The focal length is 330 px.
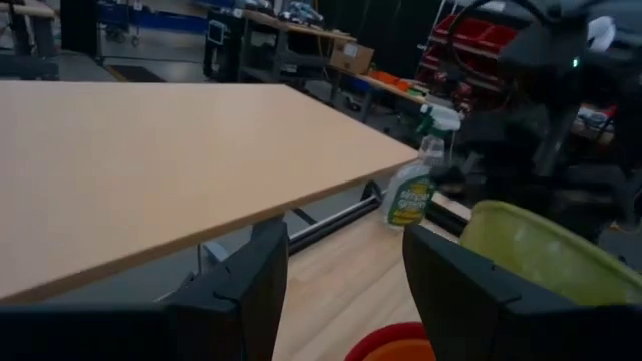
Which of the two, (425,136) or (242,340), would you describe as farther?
(425,136)

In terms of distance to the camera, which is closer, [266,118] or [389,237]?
[389,237]

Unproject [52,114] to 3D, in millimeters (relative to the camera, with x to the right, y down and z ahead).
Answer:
(-594, -151, 705)

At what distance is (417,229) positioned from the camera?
0.325 feet

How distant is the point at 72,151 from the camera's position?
0.603 m

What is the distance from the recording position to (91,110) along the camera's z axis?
77.2cm

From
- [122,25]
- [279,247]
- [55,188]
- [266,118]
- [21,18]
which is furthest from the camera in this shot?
[122,25]

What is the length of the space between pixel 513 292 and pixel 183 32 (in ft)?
20.554

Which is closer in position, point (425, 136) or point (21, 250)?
point (21, 250)

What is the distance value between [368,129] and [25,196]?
965 millimetres

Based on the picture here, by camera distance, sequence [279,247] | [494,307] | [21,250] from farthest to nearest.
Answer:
1. [21,250]
2. [279,247]
3. [494,307]

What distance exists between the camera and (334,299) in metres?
0.503

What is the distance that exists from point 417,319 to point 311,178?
375 mm

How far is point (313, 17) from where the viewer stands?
149.37 inches

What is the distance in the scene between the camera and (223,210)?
1.866 ft

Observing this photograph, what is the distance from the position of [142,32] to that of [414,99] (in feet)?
14.937

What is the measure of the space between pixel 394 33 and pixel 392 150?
11.697ft

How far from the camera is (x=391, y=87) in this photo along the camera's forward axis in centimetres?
284.1

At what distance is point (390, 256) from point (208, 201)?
0.359 m

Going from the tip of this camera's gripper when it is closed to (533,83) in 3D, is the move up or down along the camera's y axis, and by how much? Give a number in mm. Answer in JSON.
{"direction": "up", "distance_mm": 111}

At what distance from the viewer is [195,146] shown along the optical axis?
2.436 feet

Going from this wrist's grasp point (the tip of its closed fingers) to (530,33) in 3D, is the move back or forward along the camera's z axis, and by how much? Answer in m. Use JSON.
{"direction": "forward", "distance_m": 0.196}

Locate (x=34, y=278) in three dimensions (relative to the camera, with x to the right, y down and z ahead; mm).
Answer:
(-331, 108, 368)

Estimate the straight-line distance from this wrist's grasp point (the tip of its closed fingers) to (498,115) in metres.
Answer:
0.251

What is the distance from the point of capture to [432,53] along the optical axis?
3.791m

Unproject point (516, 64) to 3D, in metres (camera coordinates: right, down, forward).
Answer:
(0.177, -0.109, 0.296)

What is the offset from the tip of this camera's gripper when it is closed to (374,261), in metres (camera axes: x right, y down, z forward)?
(0.086, 0.126, 0.500)
